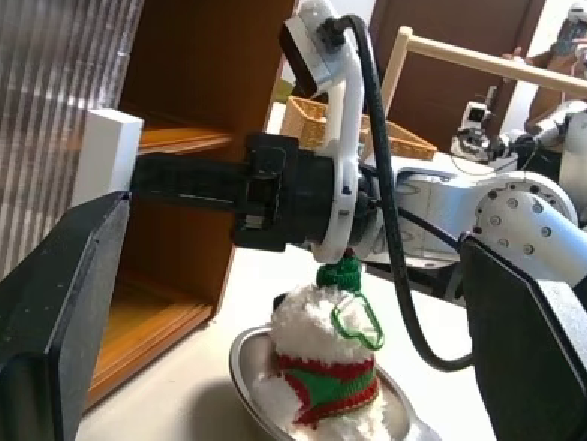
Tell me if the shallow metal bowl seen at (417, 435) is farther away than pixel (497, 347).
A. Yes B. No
A. Yes
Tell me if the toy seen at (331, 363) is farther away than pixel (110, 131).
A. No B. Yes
B. Yes
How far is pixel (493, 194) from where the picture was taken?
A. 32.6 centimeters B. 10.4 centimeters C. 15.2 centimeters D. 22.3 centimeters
A. 32.6 centimeters
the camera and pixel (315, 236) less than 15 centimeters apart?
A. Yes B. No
B. No
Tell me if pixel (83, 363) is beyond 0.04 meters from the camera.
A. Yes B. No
A. Yes
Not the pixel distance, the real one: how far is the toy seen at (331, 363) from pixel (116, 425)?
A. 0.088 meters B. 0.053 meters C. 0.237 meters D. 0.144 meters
D. 0.144 meters
